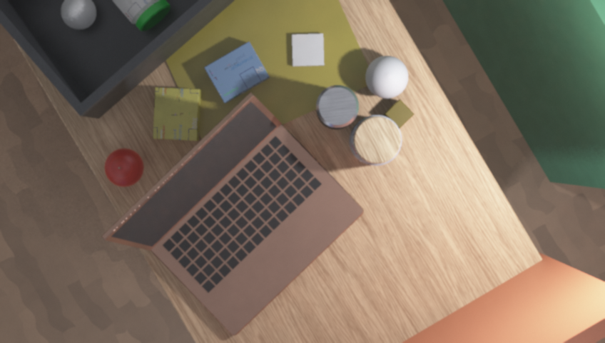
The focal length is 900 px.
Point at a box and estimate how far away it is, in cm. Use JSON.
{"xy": [237, 72], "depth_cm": 148.0}
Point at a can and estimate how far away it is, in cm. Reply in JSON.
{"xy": [337, 106], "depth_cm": 138.3}
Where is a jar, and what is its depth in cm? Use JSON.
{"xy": [375, 140], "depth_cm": 139.8}
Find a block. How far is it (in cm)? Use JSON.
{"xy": [399, 113], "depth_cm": 147.2}
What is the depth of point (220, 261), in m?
1.50
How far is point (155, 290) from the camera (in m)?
2.31
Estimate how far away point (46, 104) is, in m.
2.31
